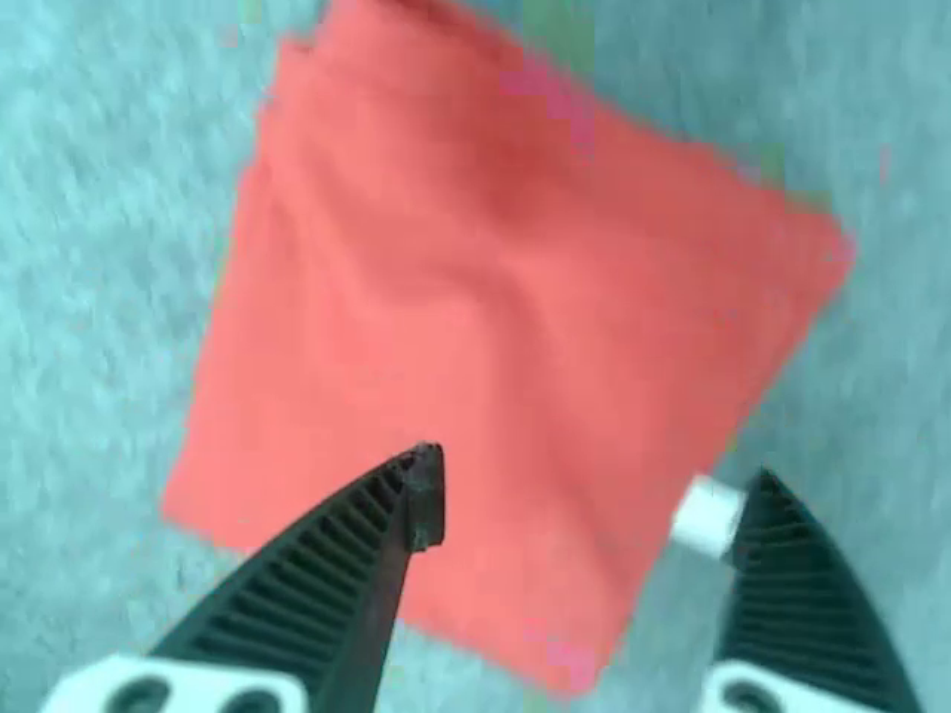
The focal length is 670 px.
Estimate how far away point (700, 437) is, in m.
0.207
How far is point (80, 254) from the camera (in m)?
0.217
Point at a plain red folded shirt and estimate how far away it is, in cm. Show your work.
Pixel: (492, 340)
Edges: (235, 217), (694, 476)
Size in the image = √((694 − 235)² + (476 − 217)²) = 527 px
Actual size ≈ 16.3 cm
Distance = focal length × actual size ÷ size in the image = 670 × 16.3 ÷ 527 = 20.7 cm
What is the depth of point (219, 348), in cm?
22.0
